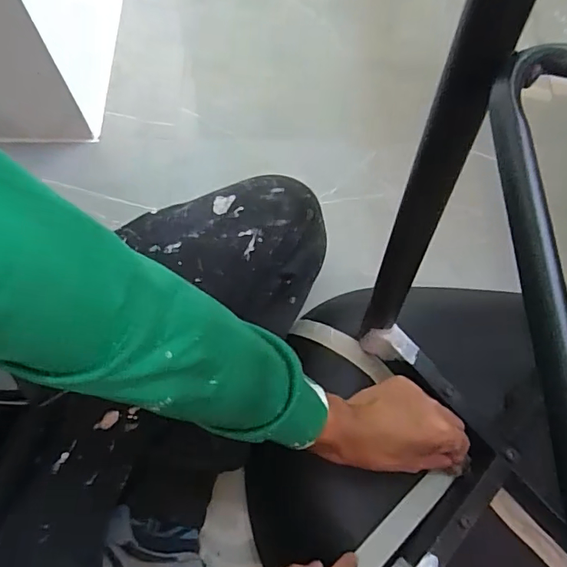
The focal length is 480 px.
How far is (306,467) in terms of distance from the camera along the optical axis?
49.8cm

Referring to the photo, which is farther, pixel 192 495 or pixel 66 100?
pixel 66 100

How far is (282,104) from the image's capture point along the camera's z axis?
2.533 ft

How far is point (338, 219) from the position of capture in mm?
710

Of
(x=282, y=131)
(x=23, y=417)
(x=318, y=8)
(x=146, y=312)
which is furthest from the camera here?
(x=318, y=8)

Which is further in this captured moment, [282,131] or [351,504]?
[282,131]

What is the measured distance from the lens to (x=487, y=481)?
459 millimetres

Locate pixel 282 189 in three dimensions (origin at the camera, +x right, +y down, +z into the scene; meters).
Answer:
(-0.002, -0.106, 0.537)

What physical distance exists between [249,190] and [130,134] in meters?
0.307

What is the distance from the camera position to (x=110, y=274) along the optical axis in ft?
0.816

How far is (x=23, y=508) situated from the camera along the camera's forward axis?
0.397m

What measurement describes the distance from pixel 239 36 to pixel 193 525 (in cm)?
76.7

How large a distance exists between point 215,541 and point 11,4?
0.618m

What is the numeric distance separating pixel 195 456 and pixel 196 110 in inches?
20.85

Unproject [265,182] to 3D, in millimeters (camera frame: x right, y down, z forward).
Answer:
(-21, -114, 541)

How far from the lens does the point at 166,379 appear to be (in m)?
0.292

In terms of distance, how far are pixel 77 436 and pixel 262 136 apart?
1.685 feet

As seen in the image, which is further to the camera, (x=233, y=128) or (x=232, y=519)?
(x=233, y=128)

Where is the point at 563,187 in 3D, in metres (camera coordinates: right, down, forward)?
(0.440, -0.152, 0.766)

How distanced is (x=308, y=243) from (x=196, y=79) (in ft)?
1.392

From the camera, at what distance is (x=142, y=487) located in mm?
479

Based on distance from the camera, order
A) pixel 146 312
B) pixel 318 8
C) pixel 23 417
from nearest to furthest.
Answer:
pixel 146 312 → pixel 23 417 → pixel 318 8

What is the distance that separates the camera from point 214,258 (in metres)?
0.506
